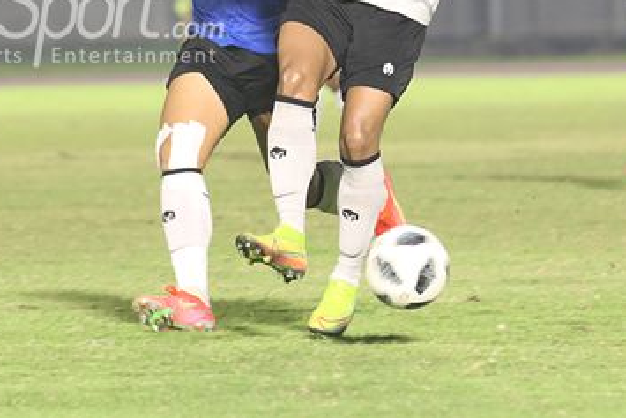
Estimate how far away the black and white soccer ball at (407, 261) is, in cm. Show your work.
Opposite edges: (407, 223), (407, 309)
Actual size ≈ 29.2 cm
Apparent size = 309 - 223 = 86 px
Focal length ≈ 4380 px
Depth = focal length × actual size / apparent size = 4380 × 29.2 / 86 = 1487.2 cm
